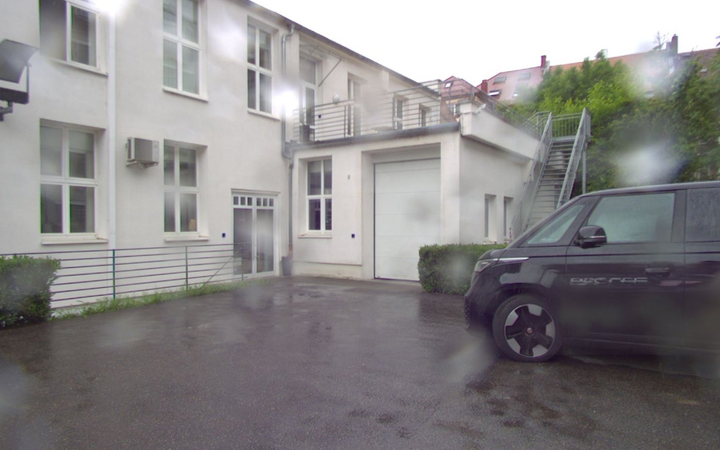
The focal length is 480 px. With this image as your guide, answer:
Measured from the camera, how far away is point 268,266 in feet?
50.1

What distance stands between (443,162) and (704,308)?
820 centimetres

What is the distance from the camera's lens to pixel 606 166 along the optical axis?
20.5m

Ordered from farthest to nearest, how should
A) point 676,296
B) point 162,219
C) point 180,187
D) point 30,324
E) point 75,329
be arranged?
point 180,187 → point 162,219 → point 75,329 → point 30,324 → point 676,296

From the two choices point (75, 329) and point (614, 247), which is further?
point (75, 329)

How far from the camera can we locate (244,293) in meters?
10.3

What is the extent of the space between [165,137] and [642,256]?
34.1 feet

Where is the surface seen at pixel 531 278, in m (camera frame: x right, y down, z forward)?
(1.83, 0.56, 5.30)

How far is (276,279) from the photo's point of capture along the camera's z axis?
573 inches

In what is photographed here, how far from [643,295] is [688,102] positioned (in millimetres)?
13358

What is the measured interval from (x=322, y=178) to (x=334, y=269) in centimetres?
397

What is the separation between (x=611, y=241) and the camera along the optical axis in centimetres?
512

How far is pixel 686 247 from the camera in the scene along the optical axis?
4.80 metres

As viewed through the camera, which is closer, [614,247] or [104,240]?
[614,247]

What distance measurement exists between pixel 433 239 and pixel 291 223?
4.59 m

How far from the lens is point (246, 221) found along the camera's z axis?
1647cm

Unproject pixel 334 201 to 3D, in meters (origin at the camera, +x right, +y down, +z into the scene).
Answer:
(-0.79, -0.67, 14.35)

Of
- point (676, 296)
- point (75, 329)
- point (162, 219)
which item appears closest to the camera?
point (676, 296)

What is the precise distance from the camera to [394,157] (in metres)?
14.0

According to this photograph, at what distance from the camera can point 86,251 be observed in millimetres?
10006

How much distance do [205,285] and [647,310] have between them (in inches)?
322

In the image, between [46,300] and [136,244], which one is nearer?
[46,300]

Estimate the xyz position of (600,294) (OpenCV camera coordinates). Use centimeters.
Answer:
(240, 68, 500)
